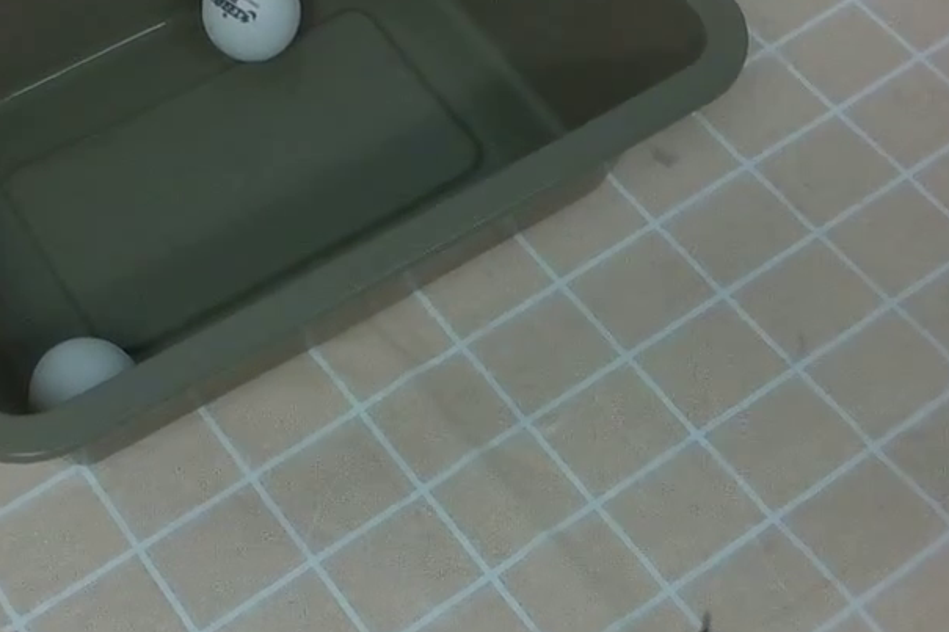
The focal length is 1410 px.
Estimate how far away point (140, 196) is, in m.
0.565
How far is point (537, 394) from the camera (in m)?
0.532
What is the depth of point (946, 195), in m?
0.584
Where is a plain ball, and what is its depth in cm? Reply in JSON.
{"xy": [251, 8], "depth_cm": 56.7}
